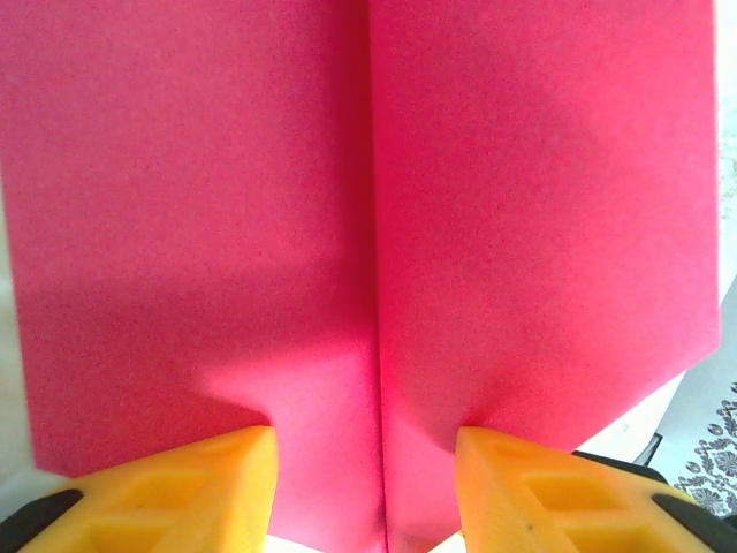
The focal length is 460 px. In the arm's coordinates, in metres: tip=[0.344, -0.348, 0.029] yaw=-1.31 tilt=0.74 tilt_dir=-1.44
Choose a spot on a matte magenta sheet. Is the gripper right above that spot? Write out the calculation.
Matte magenta sheet: at (188, 160)
Going straight down, the gripper lands at: (335, 419)
Error right in the picture ≈ -0.019 m
Error up in the picture ≈ 0.060 m
Picture right, in the arm's axes = (cos(yaw), sin(yaw)) = (cos(-1.31), sin(-1.31)) = (0.258, -0.966)
Picture up, in the arm's axes = (-sin(yaw), cos(yaw)) = (0.966, 0.258)
Move = error right · picture right + error up · picture up = -0.019 · (0.258, -0.966) + 0.060 · (0.966, 0.258) = (0.053, 0.034) m
New position = tip + move = (0.344, -0.348) + (0.053, 0.034) = (0.397, -0.314) m
Length of the move = √(0.053² + 0.034²) = 0.063 m
Lined up (within 0.02 m)? 0.063 ≥ 0.02, so no
